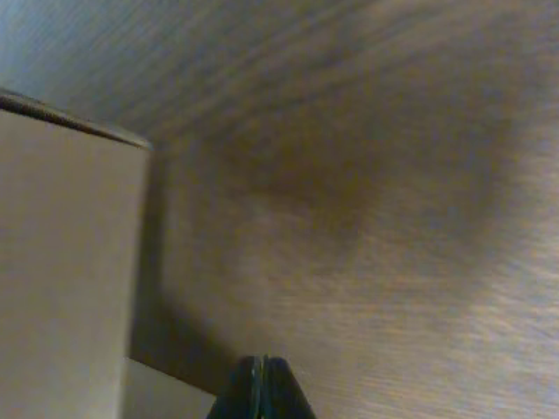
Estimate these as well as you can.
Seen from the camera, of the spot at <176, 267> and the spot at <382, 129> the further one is the spot at <176, 267>.
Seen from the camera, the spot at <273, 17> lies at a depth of 0.119 m.
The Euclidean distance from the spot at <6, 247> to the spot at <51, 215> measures 0.011 m.
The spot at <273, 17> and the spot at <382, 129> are 0.042 m apart.
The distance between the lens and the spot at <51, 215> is 0.094 m.
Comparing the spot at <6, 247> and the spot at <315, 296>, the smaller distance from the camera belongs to the spot at <6, 247>.
